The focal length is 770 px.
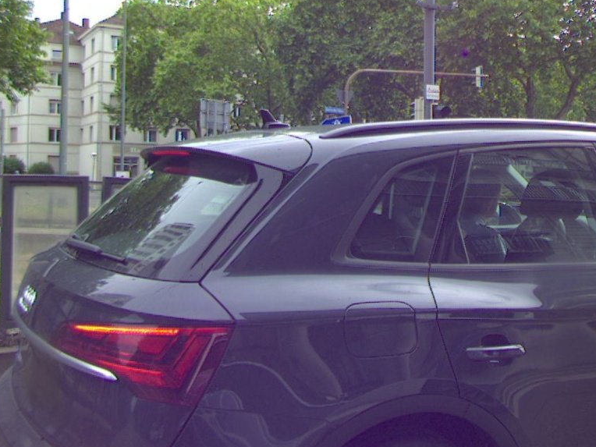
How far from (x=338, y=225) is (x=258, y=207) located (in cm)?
25

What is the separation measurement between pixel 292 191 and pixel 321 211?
0.10 metres

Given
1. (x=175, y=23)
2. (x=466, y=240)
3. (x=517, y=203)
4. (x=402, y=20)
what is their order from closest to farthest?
(x=517, y=203) → (x=466, y=240) → (x=402, y=20) → (x=175, y=23)

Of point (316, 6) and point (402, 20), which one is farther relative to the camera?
point (316, 6)

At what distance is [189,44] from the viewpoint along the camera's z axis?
60.0m

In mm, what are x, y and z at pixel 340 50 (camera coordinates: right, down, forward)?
(2479, -9513, 43392)

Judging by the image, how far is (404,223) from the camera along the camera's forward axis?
225 centimetres

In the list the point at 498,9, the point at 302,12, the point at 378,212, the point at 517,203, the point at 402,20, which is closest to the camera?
the point at 378,212

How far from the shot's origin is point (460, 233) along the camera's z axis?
11.9ft

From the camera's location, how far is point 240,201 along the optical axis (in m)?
2.16

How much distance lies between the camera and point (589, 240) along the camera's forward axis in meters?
2.61

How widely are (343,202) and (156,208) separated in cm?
117

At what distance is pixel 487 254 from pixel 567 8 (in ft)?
115

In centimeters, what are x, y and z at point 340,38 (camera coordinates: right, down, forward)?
(252, -1038, 4418)

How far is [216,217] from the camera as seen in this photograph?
2.12m

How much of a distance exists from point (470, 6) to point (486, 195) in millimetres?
32988

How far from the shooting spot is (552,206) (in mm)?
2842

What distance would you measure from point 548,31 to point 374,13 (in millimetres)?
13311

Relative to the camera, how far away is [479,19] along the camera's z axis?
35048 millimetres

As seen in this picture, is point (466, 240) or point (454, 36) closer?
point (466, 240)

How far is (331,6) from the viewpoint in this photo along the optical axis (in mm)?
45232

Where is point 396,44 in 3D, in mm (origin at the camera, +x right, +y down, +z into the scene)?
(5386, -9306, 40874)

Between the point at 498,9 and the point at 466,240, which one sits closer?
the point at 466,240
